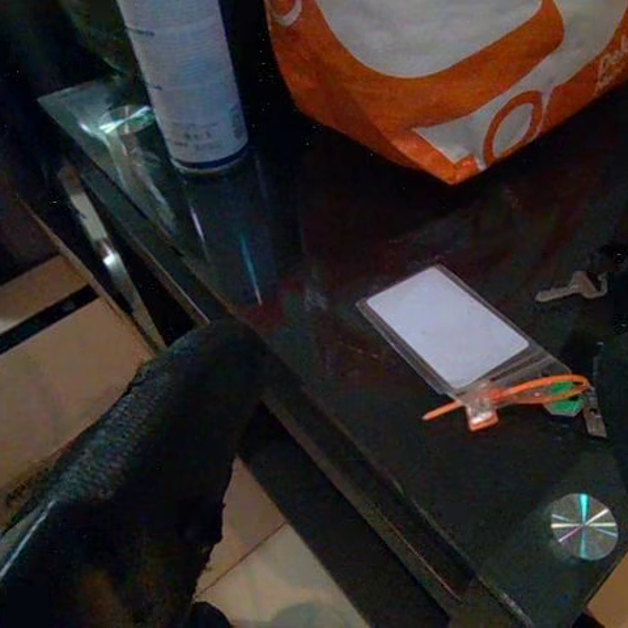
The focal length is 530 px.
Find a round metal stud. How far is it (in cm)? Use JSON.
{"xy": [584, 527], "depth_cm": 23.2}
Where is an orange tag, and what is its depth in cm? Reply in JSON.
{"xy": [509, 394], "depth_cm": 25.6}
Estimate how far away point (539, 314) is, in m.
0.307
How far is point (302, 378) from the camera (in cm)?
29.1
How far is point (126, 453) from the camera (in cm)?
6.1
